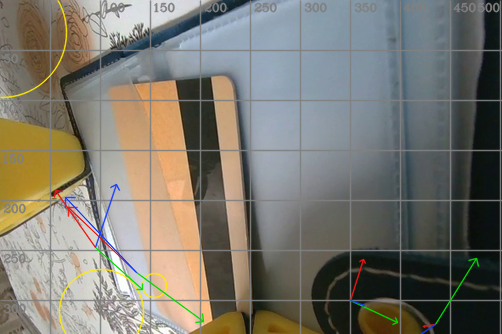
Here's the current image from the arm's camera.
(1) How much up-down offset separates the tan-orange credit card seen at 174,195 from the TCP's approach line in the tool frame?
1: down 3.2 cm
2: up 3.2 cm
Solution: 2
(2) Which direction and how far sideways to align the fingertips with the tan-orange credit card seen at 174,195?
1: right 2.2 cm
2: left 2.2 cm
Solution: 2
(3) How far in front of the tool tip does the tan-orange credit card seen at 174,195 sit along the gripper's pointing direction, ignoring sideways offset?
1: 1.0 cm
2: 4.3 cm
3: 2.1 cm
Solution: 3
